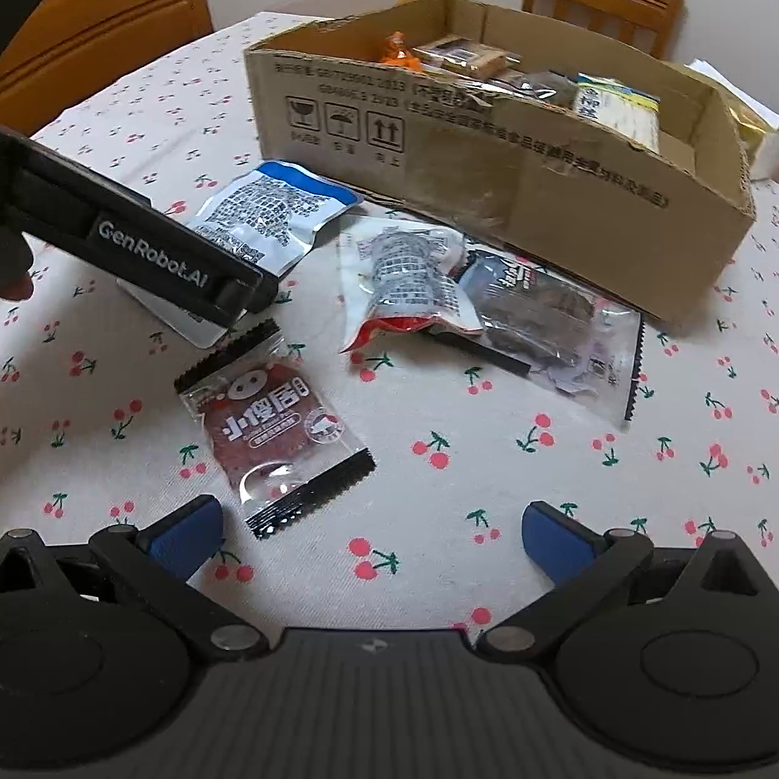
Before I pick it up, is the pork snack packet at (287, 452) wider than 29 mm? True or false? true
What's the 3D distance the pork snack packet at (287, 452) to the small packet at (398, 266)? roughly 82 mm
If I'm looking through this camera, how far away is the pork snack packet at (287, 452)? roughly 156 mm
